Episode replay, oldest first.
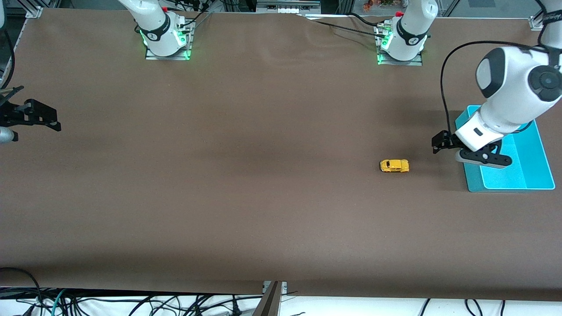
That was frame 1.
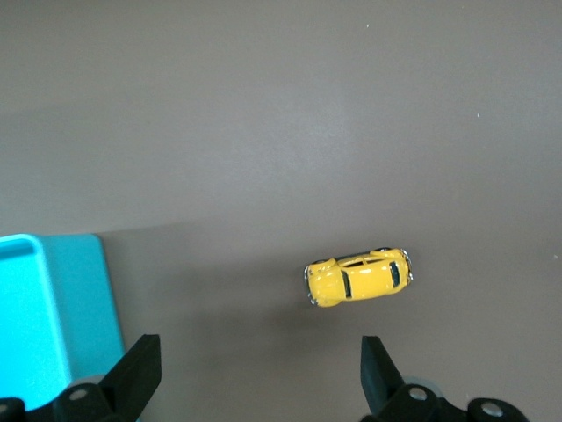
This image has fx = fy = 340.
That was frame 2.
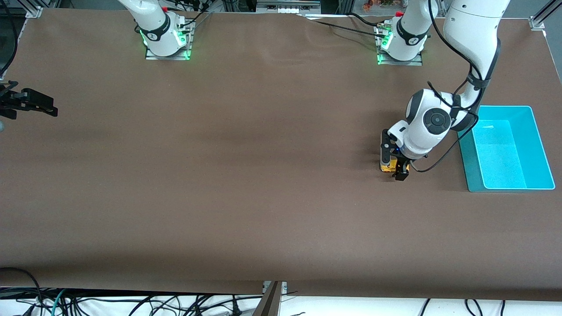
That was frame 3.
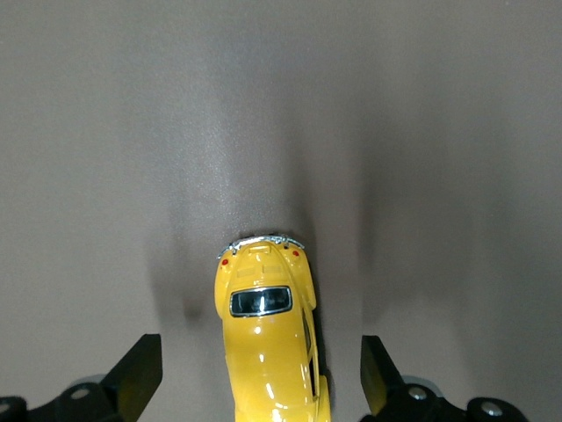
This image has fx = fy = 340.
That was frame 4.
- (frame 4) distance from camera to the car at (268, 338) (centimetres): 13.7
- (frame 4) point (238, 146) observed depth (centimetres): 16.0
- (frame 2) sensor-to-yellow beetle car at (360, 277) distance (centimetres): 33.6
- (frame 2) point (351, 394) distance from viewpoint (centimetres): 37.8
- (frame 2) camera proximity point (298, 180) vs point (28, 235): point (28, 235)
